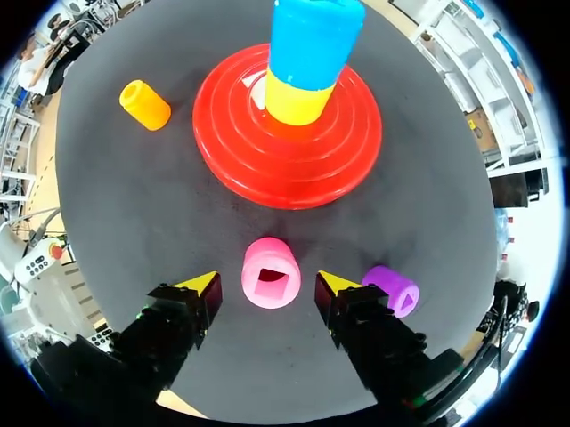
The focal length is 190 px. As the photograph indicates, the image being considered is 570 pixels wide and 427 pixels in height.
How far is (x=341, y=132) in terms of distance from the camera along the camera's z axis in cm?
13.5

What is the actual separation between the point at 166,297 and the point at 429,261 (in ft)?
0.828

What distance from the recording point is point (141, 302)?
0.146 metres

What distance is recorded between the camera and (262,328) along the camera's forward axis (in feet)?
0.496

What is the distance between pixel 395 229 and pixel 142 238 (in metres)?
0.249

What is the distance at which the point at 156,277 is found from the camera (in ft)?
0.484

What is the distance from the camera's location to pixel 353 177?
0.448 feet

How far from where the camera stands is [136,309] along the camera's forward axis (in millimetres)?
145

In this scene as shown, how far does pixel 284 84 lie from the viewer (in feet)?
0.299

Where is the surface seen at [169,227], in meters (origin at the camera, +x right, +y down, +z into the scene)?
(-0.094, 0.017, 0.149)

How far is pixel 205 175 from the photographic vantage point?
15.2 cm

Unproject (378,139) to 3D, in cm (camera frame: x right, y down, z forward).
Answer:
(9.1, -6.0, 13.9)

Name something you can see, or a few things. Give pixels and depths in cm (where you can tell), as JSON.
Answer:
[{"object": "blue cylinder", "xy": [313, 40]}, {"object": "pink cylinder", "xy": [269, 273], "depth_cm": 10.4}, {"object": "yellow cylinder", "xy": [294, 100], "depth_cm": 10.2}]

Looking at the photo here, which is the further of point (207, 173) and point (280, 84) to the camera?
point (207, 173)

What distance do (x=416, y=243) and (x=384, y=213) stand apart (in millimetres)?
60

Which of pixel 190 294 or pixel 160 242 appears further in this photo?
pixel 160 242

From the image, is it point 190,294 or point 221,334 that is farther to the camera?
point 221,334

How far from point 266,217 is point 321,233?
4.8 centimetres
